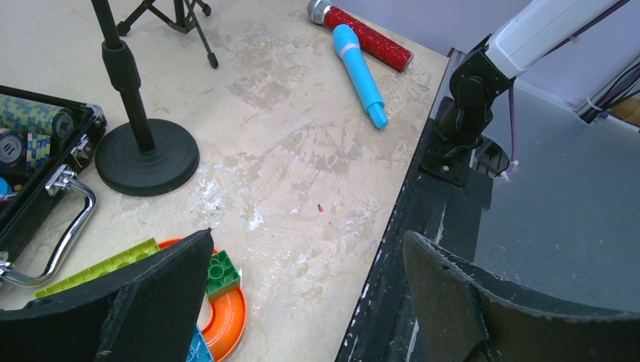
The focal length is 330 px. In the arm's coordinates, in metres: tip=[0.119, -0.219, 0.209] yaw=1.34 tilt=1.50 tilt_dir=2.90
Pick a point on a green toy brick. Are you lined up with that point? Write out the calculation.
Green toy brick: at (223, 280)
Spot straight below the gripper: (272, 337)
Gap right in the image ~ -0.052 m
Gap up in the image ~ 0.040 m
Image right, in the arm's axes = (cos(yaw), sin(yaw)) = (cos(1.34), sin(1.34)) = (0.229, 0.973)
Image up, in the arm's axes = (-sin(yaw), cos(yaw)) = (-0.973, 0.229)
Move = gap right * image right + gap up * image up = -0.052 * (0.229, 0.973) + 0.040 * (-0.973, 0.229) = (-0.051, -0.041) m
New position = tip + move = (0.119, -0.219) + (-0.051, -0.041) = (0.068, -0.260) m
Distance to move = sqrt((-0.051)**2 + (-0.041)**2) = 0.065 m
Lined up (within 0.02 m)? 0.065 >= 0.02, so no
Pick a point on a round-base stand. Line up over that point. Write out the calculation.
Round-base stand: at (140, 173)
Spot straight below the gripper: (272, 337)
Gap right in the image ~ -0.162 m
Gap up in the image ~ 0.154 m
Image right, in the arm's axes = (cos(yaw), sin(yaw)) = (cos(1.34), sin(1.34)) = (0.229, 0.973)
Image up, in the arm's axes = (-sin(yaw), cos(yaw)) = (-0.973, 0.229)
Move = gap right * image right + gap up * image up = -0.162 * (0.229, 0.973) + 0.154 * (-0.973, 0.229) = (-0.187, -0.122) m
New position = tip + move = (0.119, -0.219) + (-0.187, -0.122) = (-0.068, -0.341) m
Distance to move = sqrt((-0.187)**2 + (-0.122)**2) = 0.223 m
Lined up before the move (within 0.02 m)? 0.223 >= 0.02, so no
